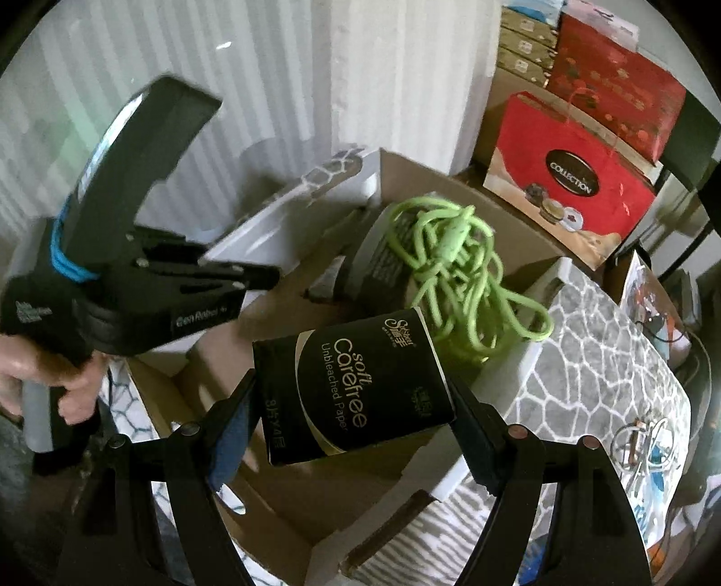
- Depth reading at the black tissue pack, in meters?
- 0.096 m
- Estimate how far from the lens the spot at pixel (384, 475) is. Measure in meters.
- 0.140 m
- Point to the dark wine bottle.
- I don't see the dark wine bottle anywhere in the frame.
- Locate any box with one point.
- (288, 496)
